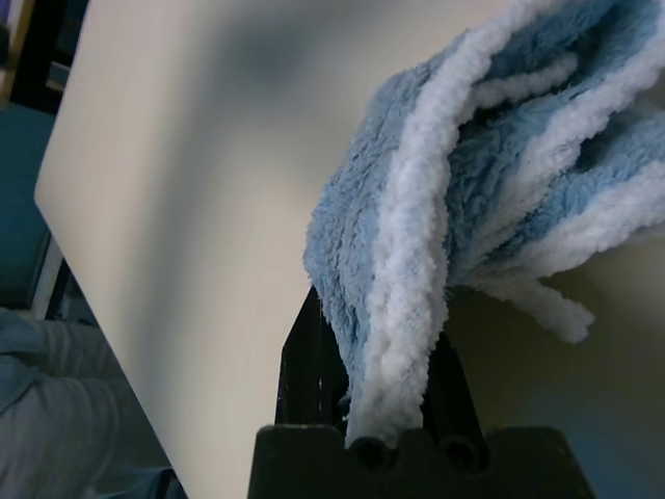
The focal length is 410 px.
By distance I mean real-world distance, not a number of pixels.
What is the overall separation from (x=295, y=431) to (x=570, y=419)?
95 mm

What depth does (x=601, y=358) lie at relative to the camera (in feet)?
0.372

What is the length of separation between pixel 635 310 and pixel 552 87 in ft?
0.209

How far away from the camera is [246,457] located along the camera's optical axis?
0.214 meters

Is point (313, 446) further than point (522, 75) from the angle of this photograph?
No

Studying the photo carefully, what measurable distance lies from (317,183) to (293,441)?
0.151 m

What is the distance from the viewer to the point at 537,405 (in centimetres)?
12.2

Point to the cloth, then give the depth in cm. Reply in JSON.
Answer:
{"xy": [488, 156], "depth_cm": 9.6}

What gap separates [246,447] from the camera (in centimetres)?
21.5

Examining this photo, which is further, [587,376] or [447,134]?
[587,376]

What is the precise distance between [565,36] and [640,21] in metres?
0.014

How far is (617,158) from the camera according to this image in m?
0.093

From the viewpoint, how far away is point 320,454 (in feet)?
0.195

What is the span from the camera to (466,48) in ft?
0.269

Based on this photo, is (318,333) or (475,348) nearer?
(318,333)

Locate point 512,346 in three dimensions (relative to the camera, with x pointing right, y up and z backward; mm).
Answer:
(59, -31, -129)

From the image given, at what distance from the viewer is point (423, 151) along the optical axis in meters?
0.078

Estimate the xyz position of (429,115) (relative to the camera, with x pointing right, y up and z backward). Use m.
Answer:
(0.020, 0.026, -0.080)
